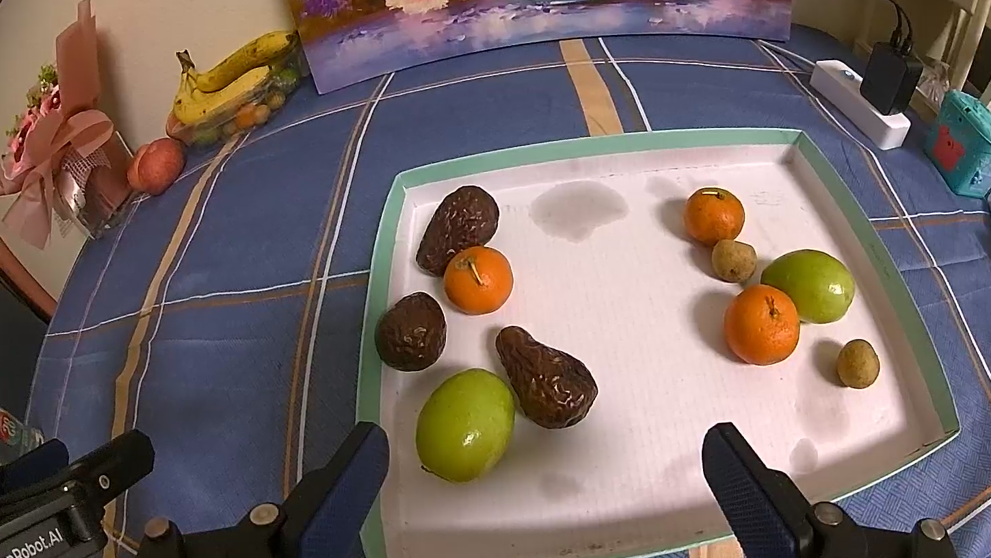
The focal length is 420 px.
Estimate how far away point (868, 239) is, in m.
0.202
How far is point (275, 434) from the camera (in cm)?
20.3
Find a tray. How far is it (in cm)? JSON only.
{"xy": [611, 281], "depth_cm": 22.9}
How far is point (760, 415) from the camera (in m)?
0.182
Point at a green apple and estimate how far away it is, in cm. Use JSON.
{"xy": [466, 423], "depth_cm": 16.2}
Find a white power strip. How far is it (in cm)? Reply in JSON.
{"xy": [835, 80], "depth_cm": 30.0}
